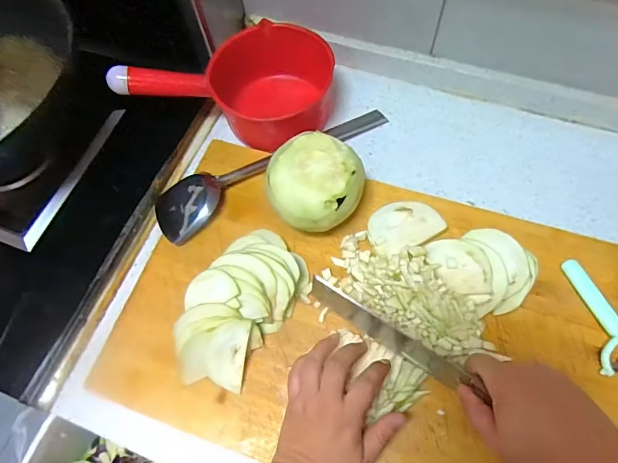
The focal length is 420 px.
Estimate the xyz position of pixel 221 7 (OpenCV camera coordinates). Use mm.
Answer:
(-125, -320, 600)

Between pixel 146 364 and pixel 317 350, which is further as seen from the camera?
pixel 146 364

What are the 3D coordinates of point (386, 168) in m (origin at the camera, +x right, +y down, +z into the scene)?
(0.108, -0.088, 0.586)

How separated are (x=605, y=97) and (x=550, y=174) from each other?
0.12 metres

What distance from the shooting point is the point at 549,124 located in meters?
0.60

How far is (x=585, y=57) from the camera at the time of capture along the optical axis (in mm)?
552

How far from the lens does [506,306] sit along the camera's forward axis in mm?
459

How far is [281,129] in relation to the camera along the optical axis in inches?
22.45

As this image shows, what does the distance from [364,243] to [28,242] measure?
427 mm

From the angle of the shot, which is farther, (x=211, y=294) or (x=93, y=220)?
(x=93, y=220)

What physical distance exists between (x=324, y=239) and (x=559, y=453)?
12.46 inches

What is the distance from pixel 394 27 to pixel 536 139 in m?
0.27

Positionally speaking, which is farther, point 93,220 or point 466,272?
point 93,220

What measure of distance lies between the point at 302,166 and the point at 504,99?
34.9 centimetres

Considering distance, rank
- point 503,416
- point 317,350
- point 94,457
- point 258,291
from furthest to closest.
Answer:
point 94,457, point 258,291, point 317,350, point 503,416

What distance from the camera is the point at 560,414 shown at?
283mm

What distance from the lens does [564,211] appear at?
54.7 cm

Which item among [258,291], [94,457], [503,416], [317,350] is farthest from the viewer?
[94,457]

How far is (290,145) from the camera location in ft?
1.56

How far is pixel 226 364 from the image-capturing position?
44.1cm

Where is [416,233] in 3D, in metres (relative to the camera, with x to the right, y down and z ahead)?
(0.129, 0.002, 0.506)

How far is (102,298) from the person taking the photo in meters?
0.52

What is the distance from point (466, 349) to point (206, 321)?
0.892 feet
